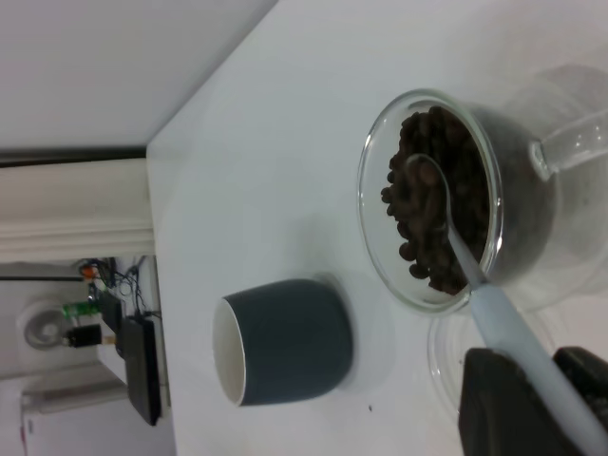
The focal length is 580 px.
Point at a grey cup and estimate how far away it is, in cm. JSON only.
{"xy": [285, 342], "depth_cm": 39.8}
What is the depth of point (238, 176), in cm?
61.0
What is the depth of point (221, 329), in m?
0.445
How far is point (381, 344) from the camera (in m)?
0.396
